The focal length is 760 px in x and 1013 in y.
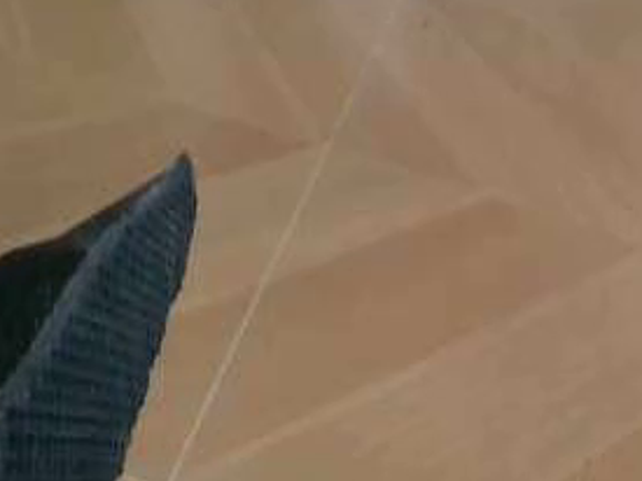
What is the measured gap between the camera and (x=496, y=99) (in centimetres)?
102.3

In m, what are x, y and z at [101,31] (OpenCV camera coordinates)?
(-0.294, -0.216, 1.077)

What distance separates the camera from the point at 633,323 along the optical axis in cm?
76.9

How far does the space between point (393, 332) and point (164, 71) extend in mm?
452

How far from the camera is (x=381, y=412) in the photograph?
2.281 feet

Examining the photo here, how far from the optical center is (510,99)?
1025 millimetres

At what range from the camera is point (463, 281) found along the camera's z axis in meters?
0.798

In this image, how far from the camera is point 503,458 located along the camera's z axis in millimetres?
666

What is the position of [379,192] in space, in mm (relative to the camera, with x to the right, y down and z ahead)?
(72, -43, 886)

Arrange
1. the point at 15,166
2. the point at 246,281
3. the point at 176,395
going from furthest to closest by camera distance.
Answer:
the point at 15,166 → the point at 246,281 → the point at 176,395

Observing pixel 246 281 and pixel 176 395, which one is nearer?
pixel 176 395

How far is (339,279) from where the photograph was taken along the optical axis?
797 millimetres

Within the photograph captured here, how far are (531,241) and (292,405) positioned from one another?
31.8 cm

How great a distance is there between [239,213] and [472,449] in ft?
1.086

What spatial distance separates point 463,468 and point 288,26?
0.619 m

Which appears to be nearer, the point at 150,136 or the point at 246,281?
the point at 246,281

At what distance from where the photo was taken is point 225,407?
0.697 meters

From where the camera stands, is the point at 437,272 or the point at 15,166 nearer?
the point at 437,272

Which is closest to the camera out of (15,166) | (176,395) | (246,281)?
(176,395)

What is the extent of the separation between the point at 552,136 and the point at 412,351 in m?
0.372

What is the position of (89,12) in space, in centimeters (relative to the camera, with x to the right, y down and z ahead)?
(-31.8, -24.1, 110.5)

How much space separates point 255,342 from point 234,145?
247mm

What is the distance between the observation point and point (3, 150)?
90.8cm
